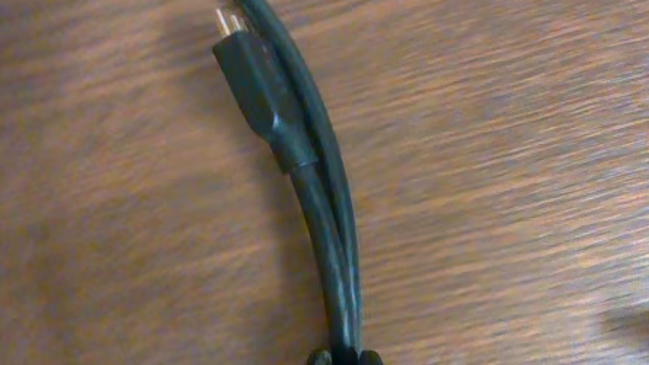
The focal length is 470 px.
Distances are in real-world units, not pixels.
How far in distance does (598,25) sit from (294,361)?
0.331 ft

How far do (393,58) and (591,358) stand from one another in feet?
0.258

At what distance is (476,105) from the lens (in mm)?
104

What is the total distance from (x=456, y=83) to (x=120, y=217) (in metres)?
0.085

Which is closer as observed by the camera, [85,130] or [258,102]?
[258,102]

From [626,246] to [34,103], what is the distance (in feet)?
0.472

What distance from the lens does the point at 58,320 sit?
0.117m

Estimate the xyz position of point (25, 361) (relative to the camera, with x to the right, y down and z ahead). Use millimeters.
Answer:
(-73, 44, 118)

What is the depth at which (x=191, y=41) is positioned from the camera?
11.8 centimetres

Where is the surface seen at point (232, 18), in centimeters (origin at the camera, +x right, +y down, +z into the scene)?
(-2.1, -3.8, 11.4)

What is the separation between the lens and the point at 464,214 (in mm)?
103

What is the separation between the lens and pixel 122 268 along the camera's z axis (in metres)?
0.115

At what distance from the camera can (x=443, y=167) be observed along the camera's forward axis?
4.11 inches

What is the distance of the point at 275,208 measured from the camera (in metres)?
0.110

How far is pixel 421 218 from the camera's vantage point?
104mm

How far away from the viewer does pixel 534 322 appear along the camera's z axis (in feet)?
0.321

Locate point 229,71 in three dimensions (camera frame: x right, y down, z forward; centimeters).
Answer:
(-2.0, -2.3, 10.2)

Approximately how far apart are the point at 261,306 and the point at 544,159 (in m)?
0.072

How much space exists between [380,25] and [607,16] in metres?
0.050
